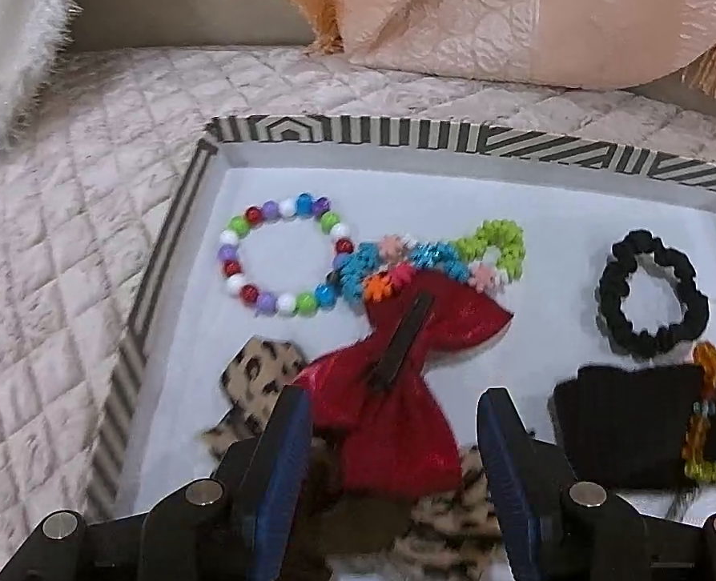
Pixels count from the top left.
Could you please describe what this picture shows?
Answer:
A two-fingered gripper is positioned over a shallow, light-coloured box with a patterned rim, which holds colourful beaded jewellery, hair accessories and fabric items on a quilted surface.
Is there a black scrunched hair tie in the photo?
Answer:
Yes, there is.
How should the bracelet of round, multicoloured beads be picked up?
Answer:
Grasp it gently, without pulling.
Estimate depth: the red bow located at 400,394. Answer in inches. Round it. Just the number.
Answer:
7
